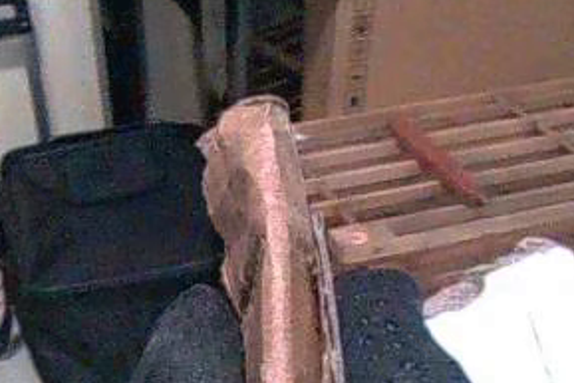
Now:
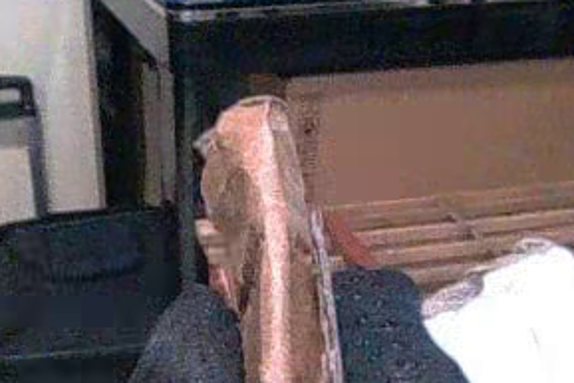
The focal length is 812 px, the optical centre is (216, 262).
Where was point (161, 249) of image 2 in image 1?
[187, 170]
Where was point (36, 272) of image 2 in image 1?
[57, 198]
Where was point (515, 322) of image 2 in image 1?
moved
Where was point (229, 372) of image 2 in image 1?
on the gripper
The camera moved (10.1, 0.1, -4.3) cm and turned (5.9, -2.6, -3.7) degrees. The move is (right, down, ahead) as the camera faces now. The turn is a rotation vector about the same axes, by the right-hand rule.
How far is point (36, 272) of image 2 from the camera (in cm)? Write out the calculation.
Same point in image 1: (57, 198)
Lens distortion: small
With the camera's turn undone = (57, 198) rotated by (-5.9, 2.6, 3.7) degrees = (97, 273)
Disparity in x = 97 − 36 = 61 px
Pixels from centre = 97 − 216 = -119 px
Depth = (focal length × move right − pixels from centre × move ahead) / disparity = (812 × 10.1 − (-119) × (-4.3)) / 61 = (8201.2 − 511.7) / 61 = 7689.5 / 61 = 126.1 cm
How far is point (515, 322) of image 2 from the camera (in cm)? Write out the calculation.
Same point in image 1: it moved, so can't triangulate
Estimated depth ≈ 13.2 cm
